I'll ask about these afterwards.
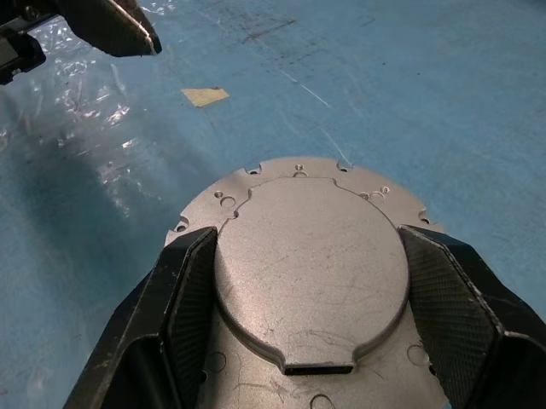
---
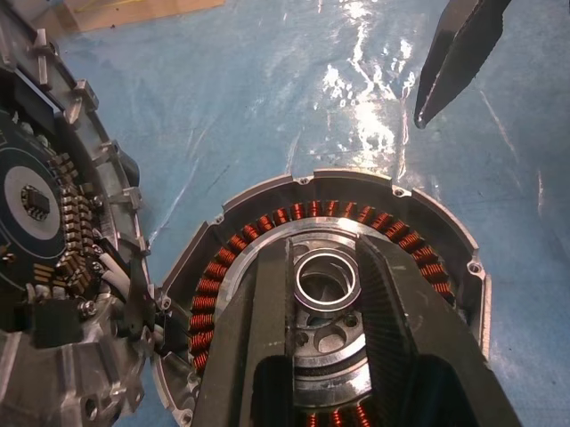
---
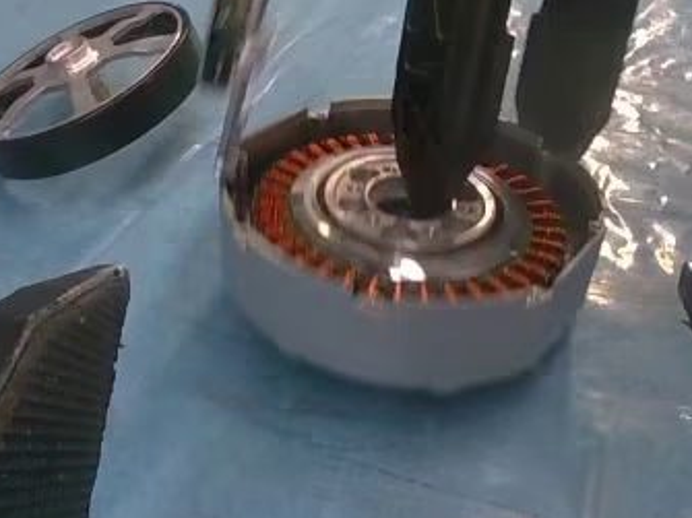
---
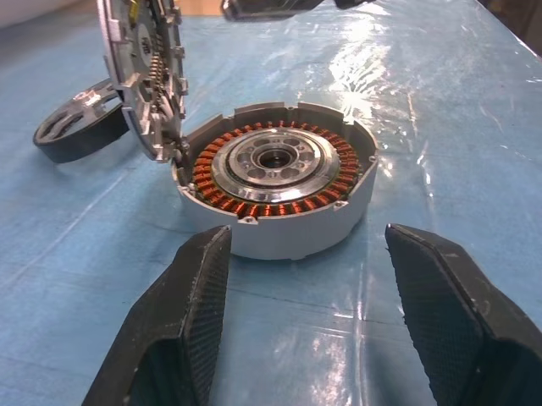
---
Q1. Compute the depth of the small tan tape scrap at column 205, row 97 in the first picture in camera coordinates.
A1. approximately 23.4 centimetres

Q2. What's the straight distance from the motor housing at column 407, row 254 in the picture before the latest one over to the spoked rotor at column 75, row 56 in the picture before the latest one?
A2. approximately 14.7 centimetres

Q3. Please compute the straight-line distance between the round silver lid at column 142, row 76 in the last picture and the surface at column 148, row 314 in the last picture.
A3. approximately 9.3 centimetres

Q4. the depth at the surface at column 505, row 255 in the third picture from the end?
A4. approximately 12.6 centimetres

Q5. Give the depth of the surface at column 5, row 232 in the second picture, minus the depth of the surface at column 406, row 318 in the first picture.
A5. -2.1 centimetres

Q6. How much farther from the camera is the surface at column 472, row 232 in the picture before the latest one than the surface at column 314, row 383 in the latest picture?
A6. 9.0 centimetres

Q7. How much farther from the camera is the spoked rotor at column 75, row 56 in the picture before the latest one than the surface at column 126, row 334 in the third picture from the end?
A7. 17.9 centimetres

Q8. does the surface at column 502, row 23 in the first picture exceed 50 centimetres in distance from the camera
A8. no

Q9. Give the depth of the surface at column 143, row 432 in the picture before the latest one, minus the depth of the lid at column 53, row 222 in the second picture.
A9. 11.1 centimetres

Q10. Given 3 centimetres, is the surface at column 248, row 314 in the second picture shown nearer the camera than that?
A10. no

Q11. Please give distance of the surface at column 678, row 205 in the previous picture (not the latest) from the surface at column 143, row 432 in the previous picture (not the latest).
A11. approximately 16.6 centimetres

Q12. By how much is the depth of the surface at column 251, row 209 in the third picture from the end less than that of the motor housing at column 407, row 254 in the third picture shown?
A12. 6.1 centimetres

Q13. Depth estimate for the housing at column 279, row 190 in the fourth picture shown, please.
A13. approximately 14.2 centimetres

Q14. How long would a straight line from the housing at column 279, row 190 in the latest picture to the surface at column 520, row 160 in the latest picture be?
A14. approximately 14.3 centimetres

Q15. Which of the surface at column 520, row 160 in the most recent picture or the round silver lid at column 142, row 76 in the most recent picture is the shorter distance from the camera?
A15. the round silver lid at column 142, row 76 in the most recent picture

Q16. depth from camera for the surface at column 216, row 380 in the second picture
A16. approximately 6.0 centimetres

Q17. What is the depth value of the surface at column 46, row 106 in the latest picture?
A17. approximately 30.3 centimetres

